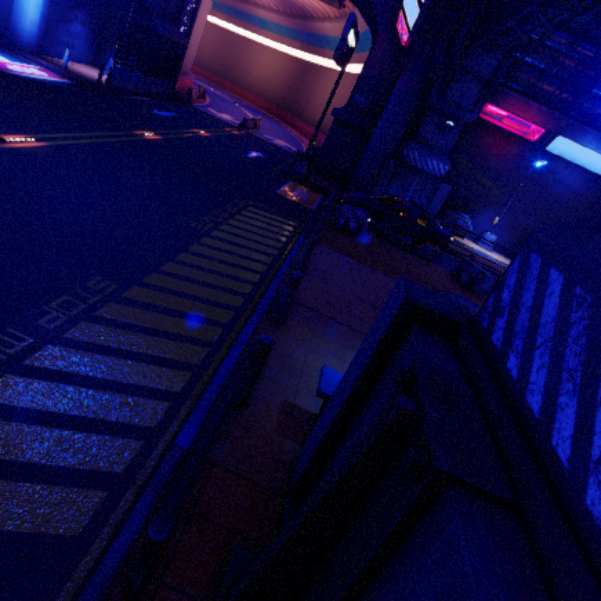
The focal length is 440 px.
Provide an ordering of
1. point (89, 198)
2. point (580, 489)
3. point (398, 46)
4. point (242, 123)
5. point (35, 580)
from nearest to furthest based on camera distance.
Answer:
point (580, 489), point (35, 580), point (89, 198), point (398, 46), point (242, 123)

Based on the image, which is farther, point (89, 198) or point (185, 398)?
point (89, 198)

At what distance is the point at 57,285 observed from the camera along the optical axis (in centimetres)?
684

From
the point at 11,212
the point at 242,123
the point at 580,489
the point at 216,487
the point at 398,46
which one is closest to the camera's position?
the point at 580,489

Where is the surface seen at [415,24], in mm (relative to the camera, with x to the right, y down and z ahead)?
(4964, -12036, 18563)

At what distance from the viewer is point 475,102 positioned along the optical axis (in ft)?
78.7

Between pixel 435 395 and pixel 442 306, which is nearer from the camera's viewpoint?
pixel 435 395

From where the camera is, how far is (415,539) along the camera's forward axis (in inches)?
91.4

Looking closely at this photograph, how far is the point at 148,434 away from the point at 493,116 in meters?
28.4

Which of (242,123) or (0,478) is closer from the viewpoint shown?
(0,478)

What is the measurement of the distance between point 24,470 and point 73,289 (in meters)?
3.38

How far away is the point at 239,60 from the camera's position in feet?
200

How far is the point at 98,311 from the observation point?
22.1ft

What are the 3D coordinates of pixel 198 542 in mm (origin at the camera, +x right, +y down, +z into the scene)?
(-944, 2202, 4189)

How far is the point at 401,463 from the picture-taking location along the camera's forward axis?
2.65 metres

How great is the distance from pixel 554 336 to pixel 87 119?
1804 centimetres

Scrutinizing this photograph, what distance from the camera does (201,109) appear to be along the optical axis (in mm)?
31845

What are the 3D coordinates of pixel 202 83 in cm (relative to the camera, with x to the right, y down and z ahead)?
(-1297, -2872, 5629)

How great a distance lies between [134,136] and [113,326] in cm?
1312

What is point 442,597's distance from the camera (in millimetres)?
1910

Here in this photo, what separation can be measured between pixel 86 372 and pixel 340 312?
5.79 meters

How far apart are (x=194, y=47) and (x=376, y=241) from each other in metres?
28.9

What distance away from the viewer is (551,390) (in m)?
2.58
